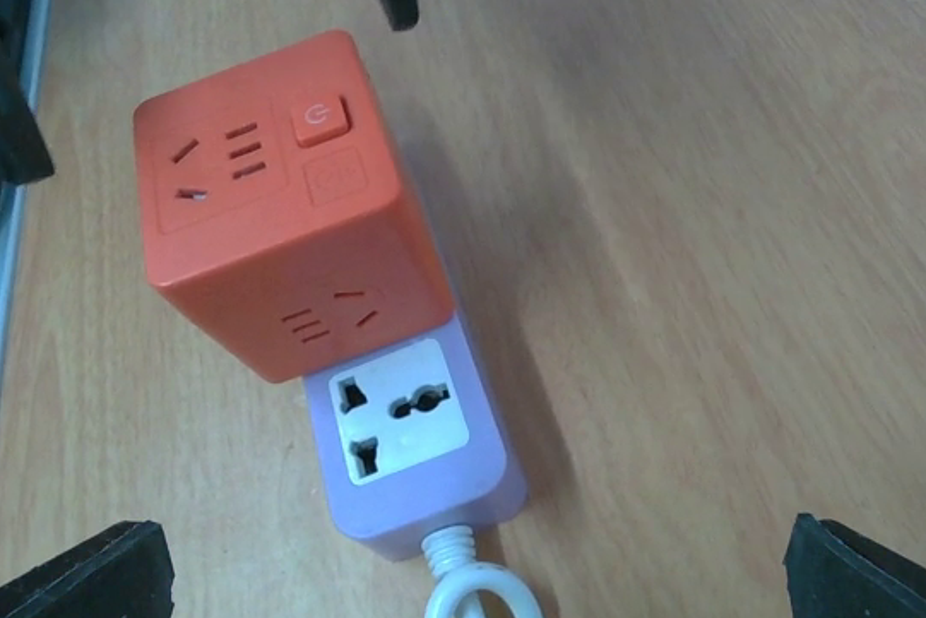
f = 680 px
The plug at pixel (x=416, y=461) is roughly 0.049 meters across.
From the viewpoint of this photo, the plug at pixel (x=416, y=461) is 0.175 meters away.
